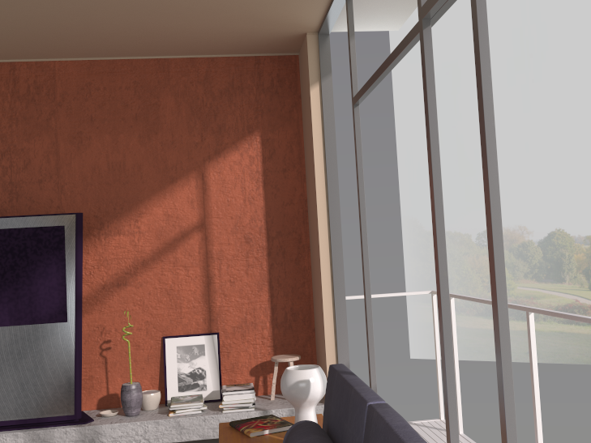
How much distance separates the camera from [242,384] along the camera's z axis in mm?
5766

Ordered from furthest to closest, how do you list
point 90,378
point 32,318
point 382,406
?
point 90,378, point 32,318, point 382,406

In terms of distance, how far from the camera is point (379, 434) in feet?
7.01

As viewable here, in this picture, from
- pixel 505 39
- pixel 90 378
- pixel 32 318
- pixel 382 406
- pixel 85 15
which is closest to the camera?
pixel 382 406

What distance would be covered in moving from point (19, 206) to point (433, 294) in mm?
3403

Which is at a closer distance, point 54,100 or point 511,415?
point 511,415

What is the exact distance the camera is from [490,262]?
2400mm

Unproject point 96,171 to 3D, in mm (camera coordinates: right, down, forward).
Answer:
(-1641, -414, 5963)

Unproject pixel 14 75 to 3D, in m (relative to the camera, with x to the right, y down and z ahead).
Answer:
(-2.30, -1.19, 5.93)

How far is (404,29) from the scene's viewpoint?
77.4ft

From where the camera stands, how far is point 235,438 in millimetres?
3539

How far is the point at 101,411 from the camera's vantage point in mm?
5818

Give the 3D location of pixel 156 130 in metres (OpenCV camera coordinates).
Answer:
(-1.16, -0.76, 6.03)

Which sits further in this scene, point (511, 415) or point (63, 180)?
point (63, 180)

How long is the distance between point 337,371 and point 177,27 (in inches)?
129

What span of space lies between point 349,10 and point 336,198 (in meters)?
1.51

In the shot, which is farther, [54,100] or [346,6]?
[54,100]

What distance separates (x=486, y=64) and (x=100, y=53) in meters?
4.24

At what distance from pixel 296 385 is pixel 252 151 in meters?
3.10

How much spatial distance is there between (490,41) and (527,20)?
1243 mm

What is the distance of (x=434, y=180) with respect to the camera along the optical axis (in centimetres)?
287

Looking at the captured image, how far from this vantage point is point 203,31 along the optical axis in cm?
546

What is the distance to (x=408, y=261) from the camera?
23534 mm
